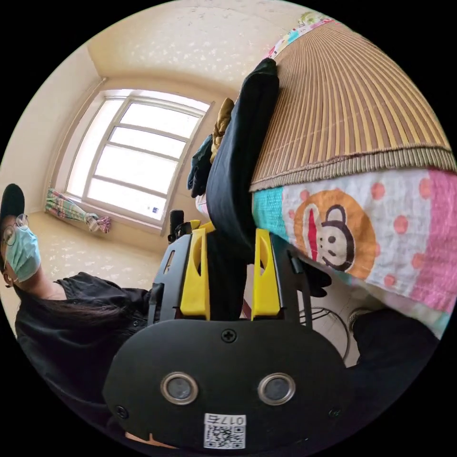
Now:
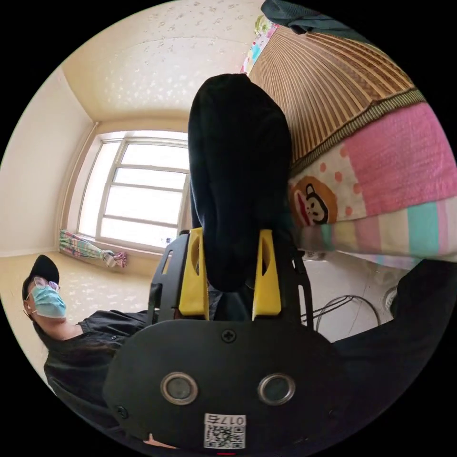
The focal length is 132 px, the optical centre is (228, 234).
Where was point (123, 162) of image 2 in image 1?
[122, 121]
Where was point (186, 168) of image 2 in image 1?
[187, 137]
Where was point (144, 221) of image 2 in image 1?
[133, 185]
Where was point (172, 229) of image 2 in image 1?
[160, 198]
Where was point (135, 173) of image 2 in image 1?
[133, 134]
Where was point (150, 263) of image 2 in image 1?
[133, 232]
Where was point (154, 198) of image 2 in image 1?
[148, 163]
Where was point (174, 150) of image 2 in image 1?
[178, 115]
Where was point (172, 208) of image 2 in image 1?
[164, 176]
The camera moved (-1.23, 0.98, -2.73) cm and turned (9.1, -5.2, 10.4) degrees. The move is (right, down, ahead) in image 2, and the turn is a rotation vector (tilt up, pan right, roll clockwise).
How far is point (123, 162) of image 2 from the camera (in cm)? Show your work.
In image 1: (122, 121)
Lens distortion: too large to triangulate
Depth ≈ 138.9 cm
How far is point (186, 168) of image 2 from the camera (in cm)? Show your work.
In image 1: (187, 137)
Lens distortion: too large to triangulate
Depth ≈ 159.2 cm
